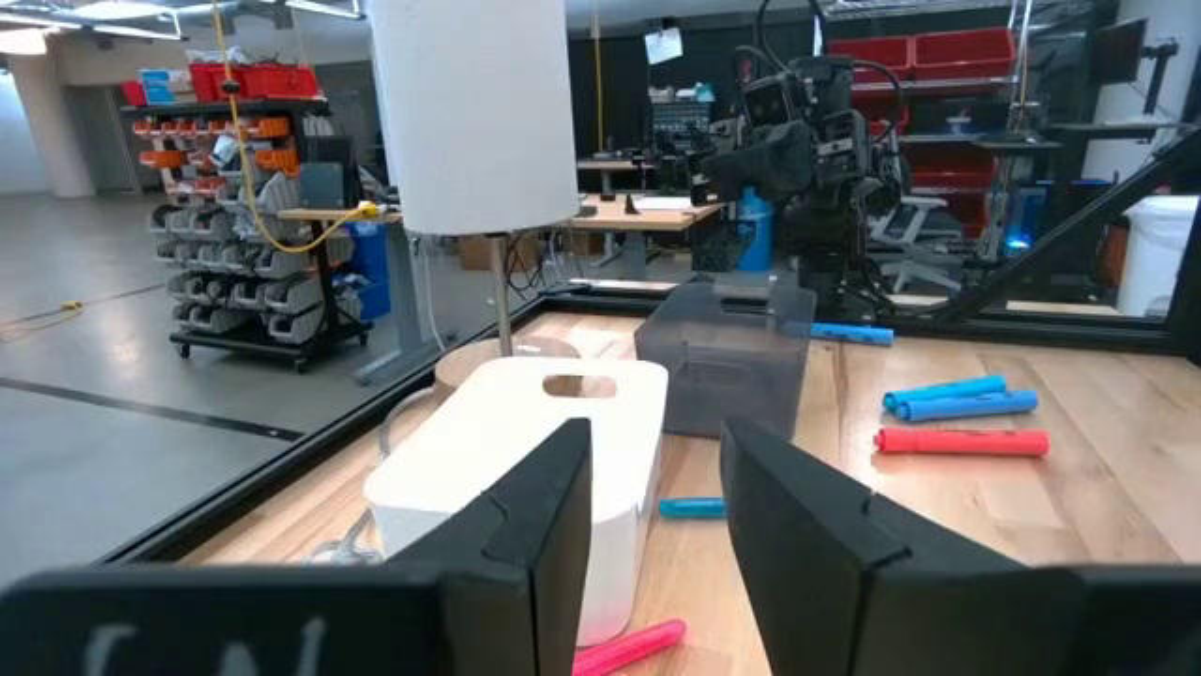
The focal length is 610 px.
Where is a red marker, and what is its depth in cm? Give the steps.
Location: (969, 442)
Edge pixels: (875, 441), (1048, 443)
Apparent size = √((1048 - 875)² + (443 - 441)²) = 173 px
Actual size ≈ 12.3 cm
Depth = focal length · actual size / apparent size = 610 · 12.3 / 173 = 43.4 cm
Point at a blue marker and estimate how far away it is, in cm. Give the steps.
Location: (1010, 402)
Edge pixels: (894, 412), (1036, 400)
Apparent size = √((1036 - 894)² + (412 - 400)²) = 143 px
Actual size ≈ 12.5 cm
Depth = focal length · actual size / apparent size = 610 · 12.5 / 143 = 53.3 cm
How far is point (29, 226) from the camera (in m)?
5.123
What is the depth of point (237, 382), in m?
2.877
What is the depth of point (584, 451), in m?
0.090
